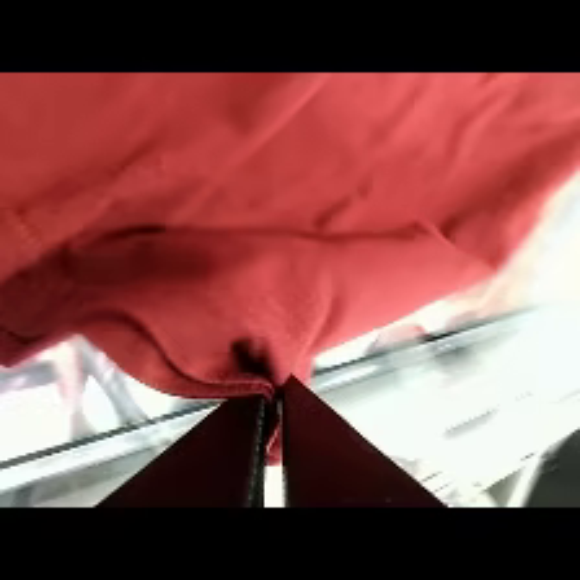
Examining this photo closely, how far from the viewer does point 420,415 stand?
15.93 inches

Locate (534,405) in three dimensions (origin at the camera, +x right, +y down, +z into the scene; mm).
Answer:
(213, 85, 500)

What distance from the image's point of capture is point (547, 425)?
1.764 ft

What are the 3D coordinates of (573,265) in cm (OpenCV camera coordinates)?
(20.6, -2.4, 42.3)

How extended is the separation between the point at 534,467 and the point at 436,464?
0.15 m

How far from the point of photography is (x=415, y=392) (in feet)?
1.28

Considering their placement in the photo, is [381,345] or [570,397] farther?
[570,397]

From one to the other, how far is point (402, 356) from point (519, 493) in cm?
29.1

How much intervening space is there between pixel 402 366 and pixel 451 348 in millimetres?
41

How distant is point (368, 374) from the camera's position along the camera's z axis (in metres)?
0.35

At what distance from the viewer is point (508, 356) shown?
436mm

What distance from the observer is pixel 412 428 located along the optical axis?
40.5 cm

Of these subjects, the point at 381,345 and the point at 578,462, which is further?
the point at 578,462

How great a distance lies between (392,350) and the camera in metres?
0.36

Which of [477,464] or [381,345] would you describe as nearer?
[381,345]

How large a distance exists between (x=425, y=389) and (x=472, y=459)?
12.3 centimetres

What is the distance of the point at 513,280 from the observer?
386 mm

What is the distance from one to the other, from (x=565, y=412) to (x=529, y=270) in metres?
0.22

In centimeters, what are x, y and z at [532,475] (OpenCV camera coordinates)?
(23.3, 15.6, 55.3)

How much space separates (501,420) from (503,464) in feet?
0.20

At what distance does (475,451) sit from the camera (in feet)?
1.56
